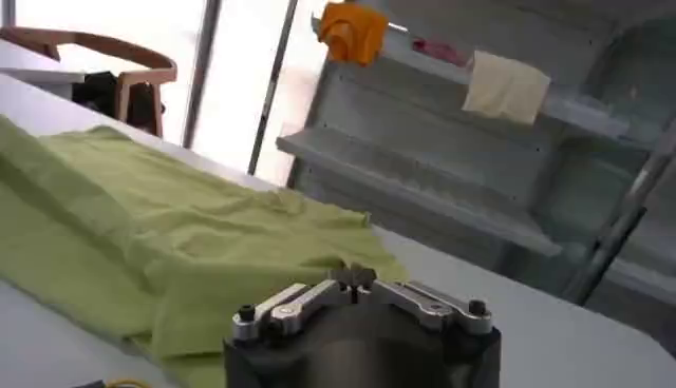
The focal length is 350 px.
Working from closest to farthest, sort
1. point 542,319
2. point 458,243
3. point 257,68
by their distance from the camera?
1. point 542,319
2. point 458,243
3. point 257,68

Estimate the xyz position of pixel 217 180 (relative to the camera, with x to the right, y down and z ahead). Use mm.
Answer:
(-176, -28, 492)

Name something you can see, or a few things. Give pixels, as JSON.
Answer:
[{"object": "folded shirt", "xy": [138, 226]}]

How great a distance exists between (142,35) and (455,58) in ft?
5.333

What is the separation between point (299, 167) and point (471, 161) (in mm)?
686

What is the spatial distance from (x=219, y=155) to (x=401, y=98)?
1.019 metres

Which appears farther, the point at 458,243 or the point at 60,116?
the point at 458,243

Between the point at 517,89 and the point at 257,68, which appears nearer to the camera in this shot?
the point at 517,89

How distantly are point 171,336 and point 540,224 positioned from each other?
1.236 meters

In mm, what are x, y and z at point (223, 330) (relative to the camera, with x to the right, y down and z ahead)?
(-84, 91, 245)

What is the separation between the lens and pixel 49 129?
0.478 m

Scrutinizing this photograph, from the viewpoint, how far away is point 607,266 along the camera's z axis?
2.907 ft

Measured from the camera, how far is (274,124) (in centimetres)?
168.8

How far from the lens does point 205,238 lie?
0.361 meters

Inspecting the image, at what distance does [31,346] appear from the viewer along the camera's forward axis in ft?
0.672

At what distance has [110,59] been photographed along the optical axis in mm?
1747

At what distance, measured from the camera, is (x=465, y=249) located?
140.2 centimetres

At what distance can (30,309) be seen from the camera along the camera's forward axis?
226mm
